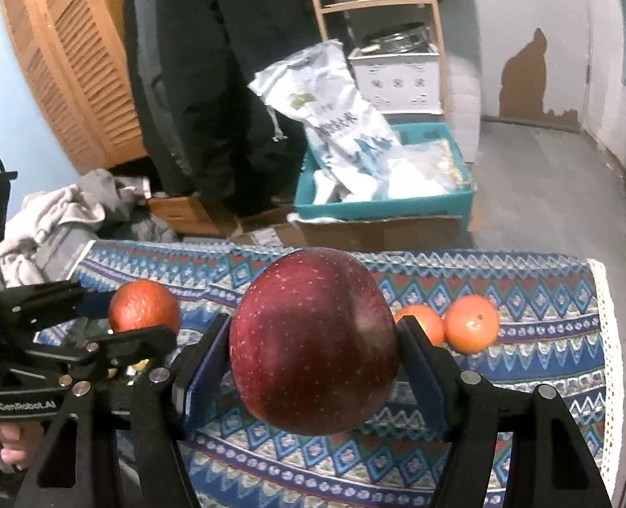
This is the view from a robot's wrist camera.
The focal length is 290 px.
Input: Where along the depth axis is the point at (131,163), counting from the camera? Give it in cm.
Output: 100.4 centimeters
Input: Where along the depth axis is the point at (210,165), counting from the camera? Give it in cm.
Output: 64.3 centimeters
Input: Where along the depth axis is the dark red apple at (313,341), counting from the camera? Give it in cm.
Output: 7.9 centimeters
Input: Where along the depth axis is the point at (307,273), counting from the camera? Give it in cm.
Output: 9.2 centimeters
